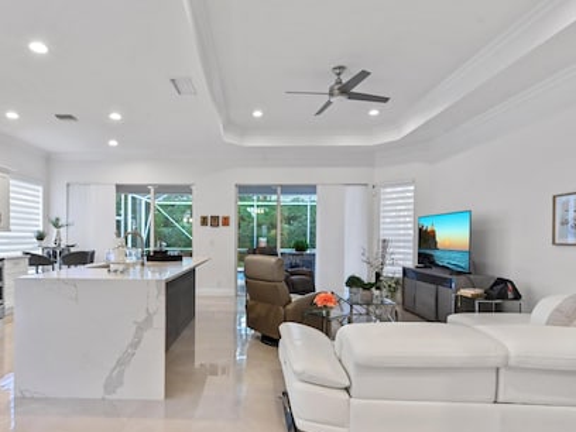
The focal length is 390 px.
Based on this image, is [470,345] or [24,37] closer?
[470,345]

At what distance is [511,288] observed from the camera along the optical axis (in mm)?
4633

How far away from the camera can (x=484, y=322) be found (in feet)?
11.7

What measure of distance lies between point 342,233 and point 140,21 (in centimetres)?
581

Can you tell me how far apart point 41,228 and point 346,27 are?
642 centimetres

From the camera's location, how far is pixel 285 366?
2561 millimetres

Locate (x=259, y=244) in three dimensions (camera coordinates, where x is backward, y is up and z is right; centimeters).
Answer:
(-794, -61, -64)

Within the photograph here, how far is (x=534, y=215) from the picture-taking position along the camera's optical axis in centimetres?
491

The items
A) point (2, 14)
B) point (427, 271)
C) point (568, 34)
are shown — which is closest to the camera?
point (2, 14)

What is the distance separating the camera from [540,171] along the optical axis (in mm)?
4863

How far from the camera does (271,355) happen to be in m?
3.95

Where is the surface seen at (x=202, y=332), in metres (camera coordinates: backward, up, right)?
(-4.72, -1.48, -1.10)

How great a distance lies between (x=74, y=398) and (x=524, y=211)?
17.1ft

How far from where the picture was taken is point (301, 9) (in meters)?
3.38

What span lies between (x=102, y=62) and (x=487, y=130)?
492 centimetres

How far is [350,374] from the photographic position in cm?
211

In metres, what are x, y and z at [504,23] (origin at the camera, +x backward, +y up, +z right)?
(-3.79, 1.65, 1.83)

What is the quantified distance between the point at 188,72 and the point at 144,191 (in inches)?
169

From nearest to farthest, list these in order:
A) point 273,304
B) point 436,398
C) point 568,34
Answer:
1. point 436,398
2. point 568,34
3. point 273,304

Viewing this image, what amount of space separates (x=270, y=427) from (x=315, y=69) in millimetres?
3686

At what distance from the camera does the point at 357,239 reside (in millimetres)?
7987

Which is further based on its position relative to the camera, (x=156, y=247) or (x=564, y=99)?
(x=156, y=247)

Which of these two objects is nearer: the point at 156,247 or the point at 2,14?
the point at 2,14
